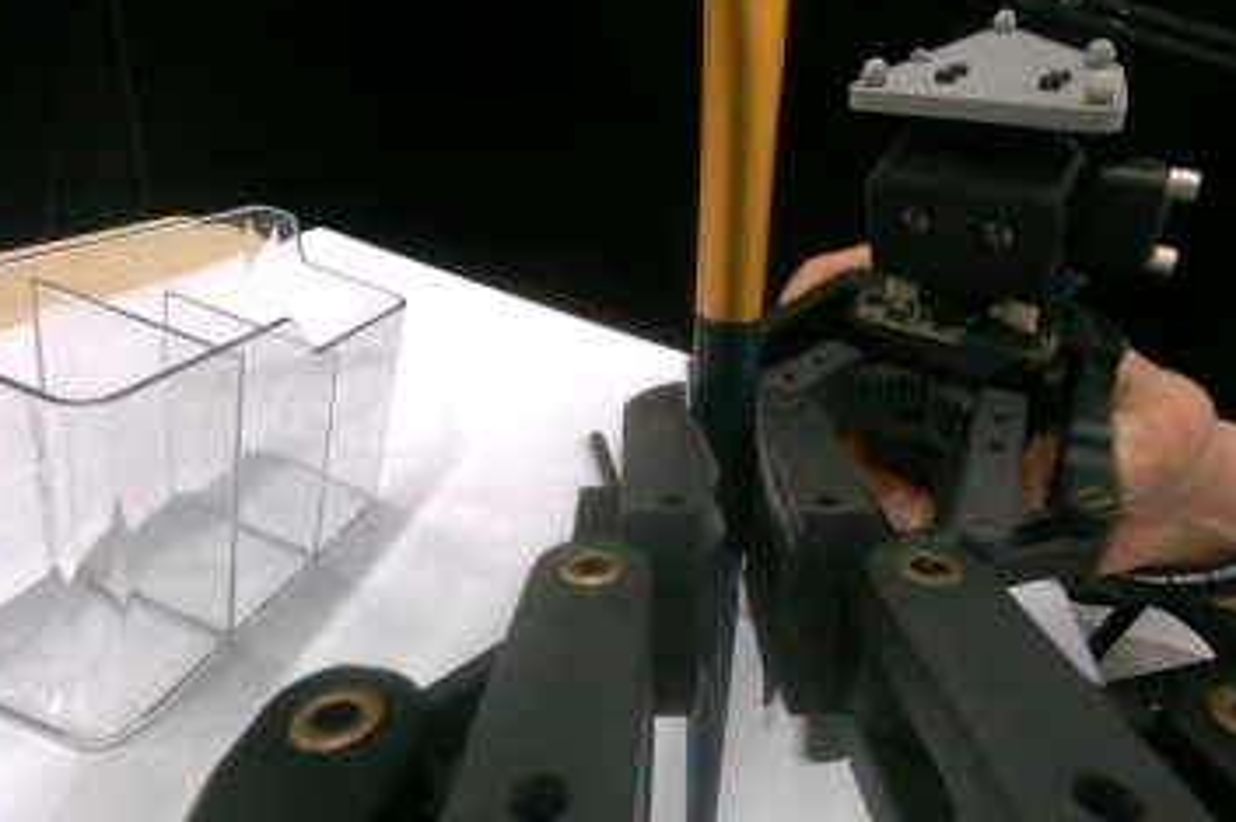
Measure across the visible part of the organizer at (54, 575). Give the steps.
True span ≈ 13.2 cm
Opposite edges: (154, 225), (154, 708)
Apparent span = 708 − 225 = 483 px
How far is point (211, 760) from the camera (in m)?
0.192
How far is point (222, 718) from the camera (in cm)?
20.2
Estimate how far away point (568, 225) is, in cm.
85.5
